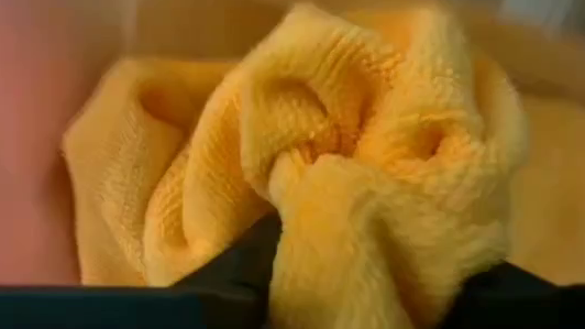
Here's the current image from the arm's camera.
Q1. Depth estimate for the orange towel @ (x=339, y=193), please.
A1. It's about 6.5 centimeters away.

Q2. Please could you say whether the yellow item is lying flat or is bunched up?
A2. Bunched up

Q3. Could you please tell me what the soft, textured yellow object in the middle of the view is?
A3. It is a yellow towel or similar piece of cloth.

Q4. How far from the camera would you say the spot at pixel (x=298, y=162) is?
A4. The depth is 7.9 centimeters.

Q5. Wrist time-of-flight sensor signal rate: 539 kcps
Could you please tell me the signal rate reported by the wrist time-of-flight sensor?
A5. The wrist time-of-flight sensor reports a signal rate of 539 kcps.

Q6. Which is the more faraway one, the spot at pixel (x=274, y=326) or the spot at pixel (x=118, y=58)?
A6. I think the spot at pixel (x=118, y=58).

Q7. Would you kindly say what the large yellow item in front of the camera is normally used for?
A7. It is normally used for drying or wiping things.

